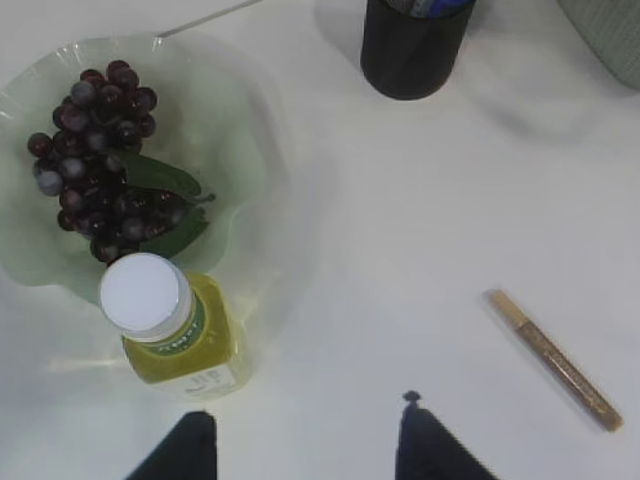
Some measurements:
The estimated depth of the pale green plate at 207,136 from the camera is 0.523 metres.
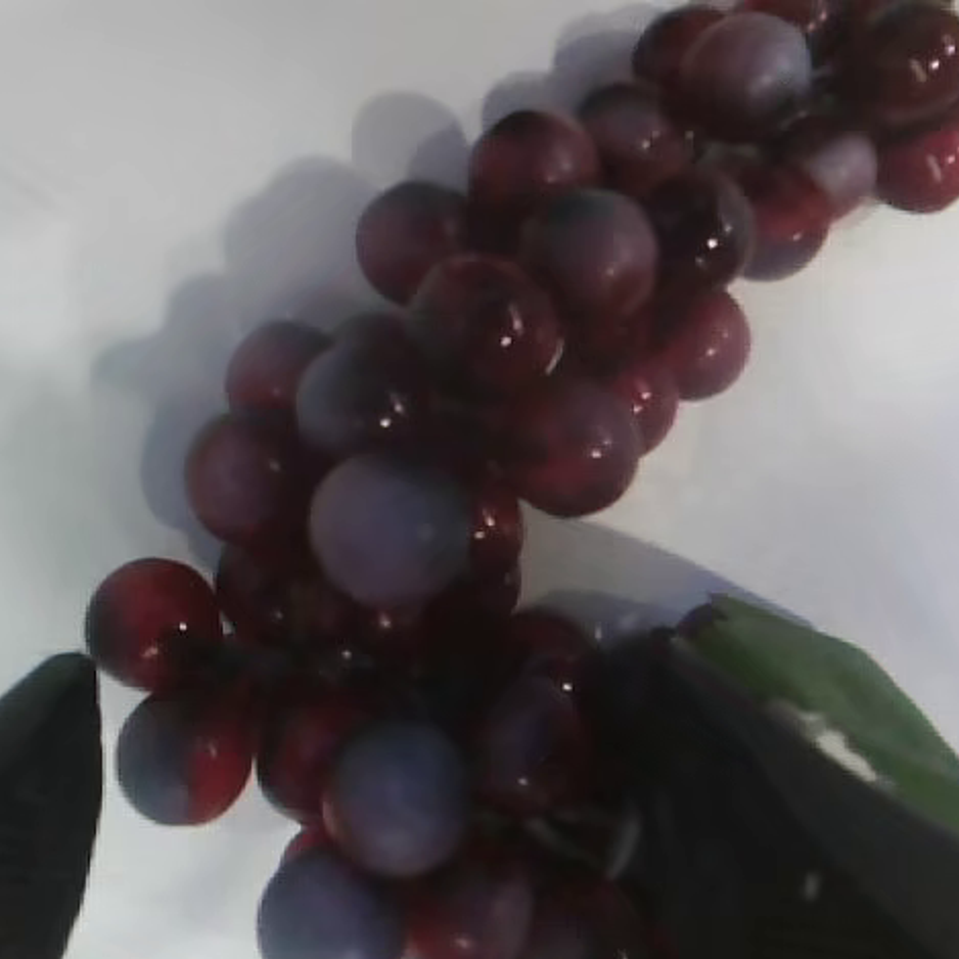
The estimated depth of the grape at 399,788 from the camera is 0.117 metres.
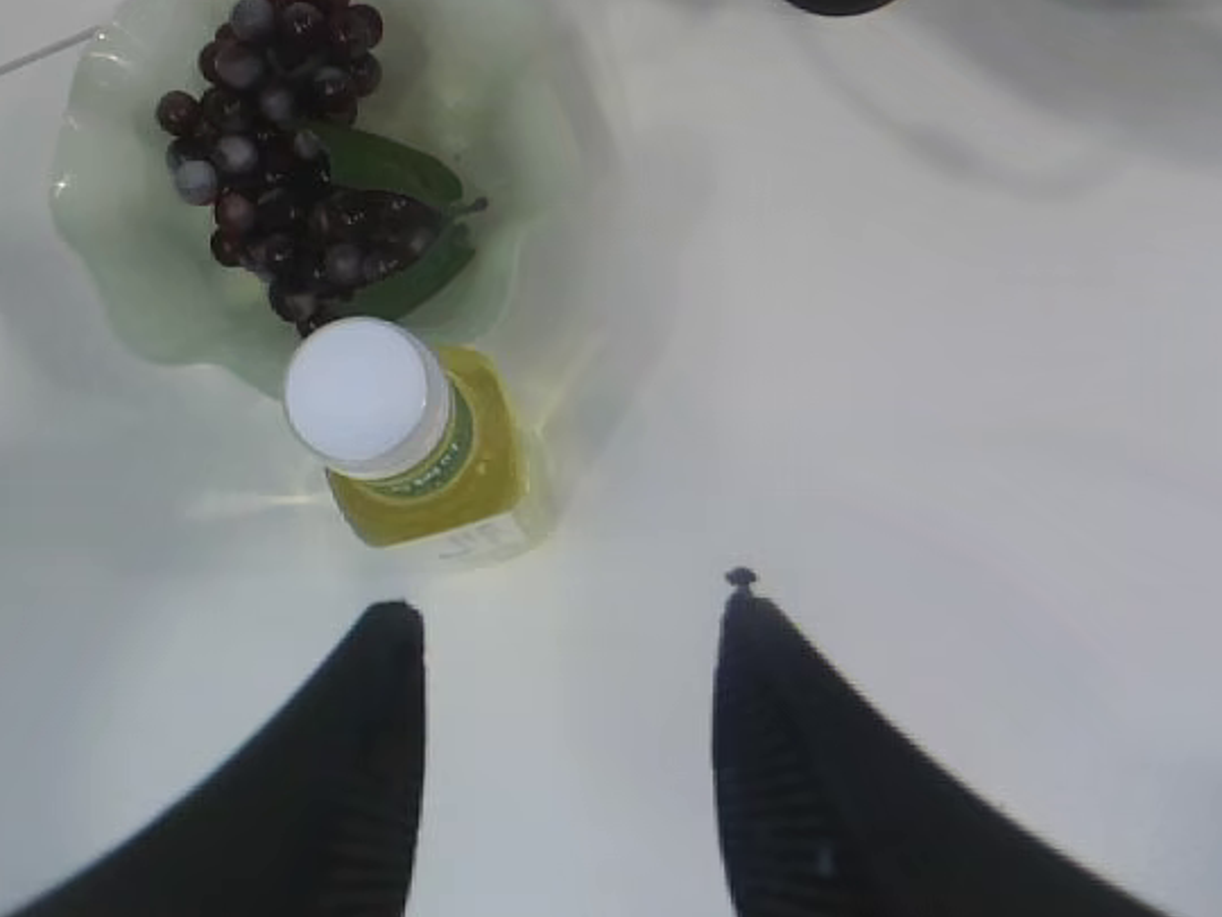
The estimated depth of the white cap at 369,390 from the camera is 0.282 metres.
